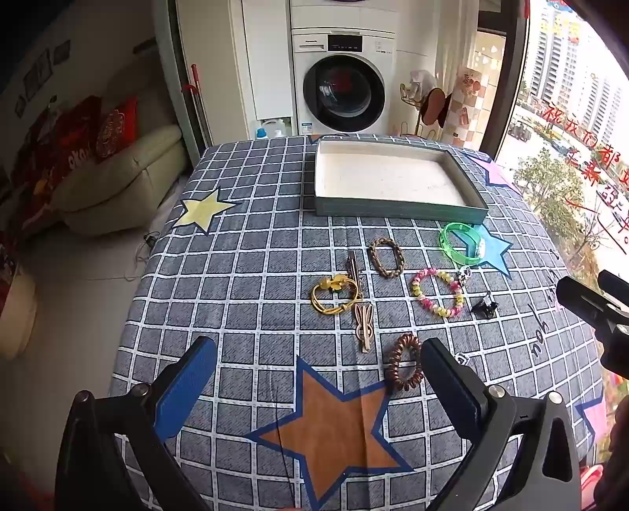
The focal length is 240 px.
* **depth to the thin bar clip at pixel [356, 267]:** 11.8 inches.
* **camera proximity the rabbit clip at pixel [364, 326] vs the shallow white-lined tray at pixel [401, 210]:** The rabbit clip.
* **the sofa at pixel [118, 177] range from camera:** 30.1 inches.
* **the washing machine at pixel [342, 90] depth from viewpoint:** 43.5 inches.
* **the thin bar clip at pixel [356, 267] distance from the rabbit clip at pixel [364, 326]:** 3.1 inches.
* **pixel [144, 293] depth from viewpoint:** 11.2 inches.
